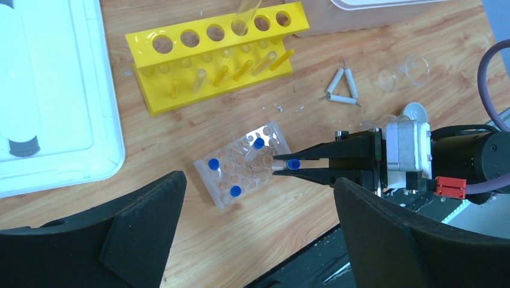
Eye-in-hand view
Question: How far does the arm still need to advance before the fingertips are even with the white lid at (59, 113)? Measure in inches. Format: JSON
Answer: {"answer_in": 6.1}

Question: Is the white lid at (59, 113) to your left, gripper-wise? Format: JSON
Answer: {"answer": true}

